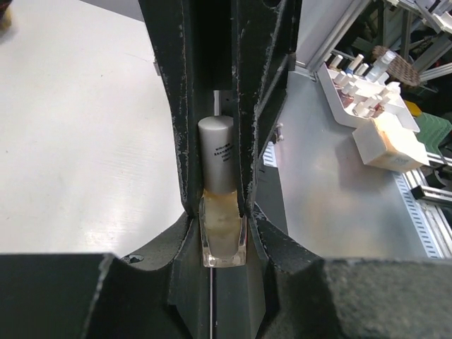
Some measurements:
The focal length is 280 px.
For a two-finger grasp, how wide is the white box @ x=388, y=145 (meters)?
About 0.144 meters.

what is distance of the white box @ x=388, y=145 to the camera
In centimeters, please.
About 60.0 centimeters.

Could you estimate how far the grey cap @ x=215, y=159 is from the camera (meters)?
About 0.108 meters.

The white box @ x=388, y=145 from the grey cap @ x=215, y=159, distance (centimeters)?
About 60.9 centimeters.

